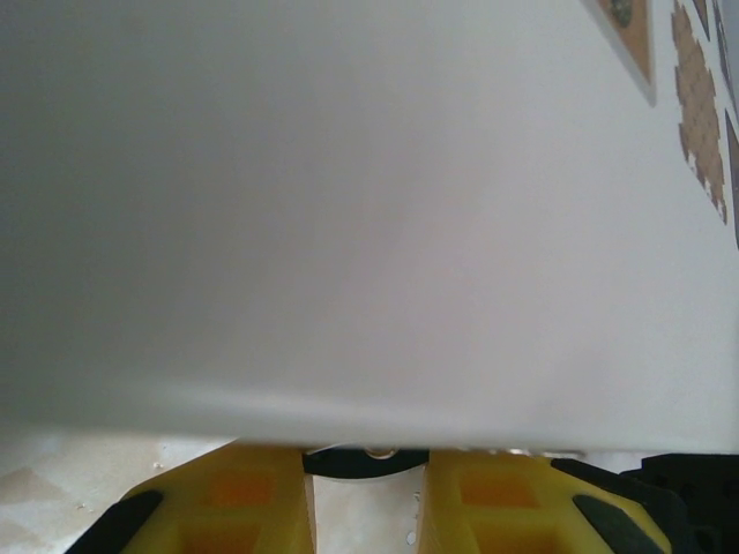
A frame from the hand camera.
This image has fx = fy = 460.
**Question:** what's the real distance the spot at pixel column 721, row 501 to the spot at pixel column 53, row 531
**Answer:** 18.7 cm.

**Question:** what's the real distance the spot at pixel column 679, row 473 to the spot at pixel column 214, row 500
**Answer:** 16.4 cm.

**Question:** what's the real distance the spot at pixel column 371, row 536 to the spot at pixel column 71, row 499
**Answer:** 10.6 cm.

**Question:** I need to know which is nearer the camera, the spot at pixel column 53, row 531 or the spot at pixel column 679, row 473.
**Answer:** The spot at pixel column 53, row 531.

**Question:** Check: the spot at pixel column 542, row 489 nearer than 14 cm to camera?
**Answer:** Yes.

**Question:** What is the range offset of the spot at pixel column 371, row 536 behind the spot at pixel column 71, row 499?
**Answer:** 6.4 cm.

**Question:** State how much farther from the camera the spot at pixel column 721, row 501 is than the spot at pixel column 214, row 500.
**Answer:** 7.4 cm.

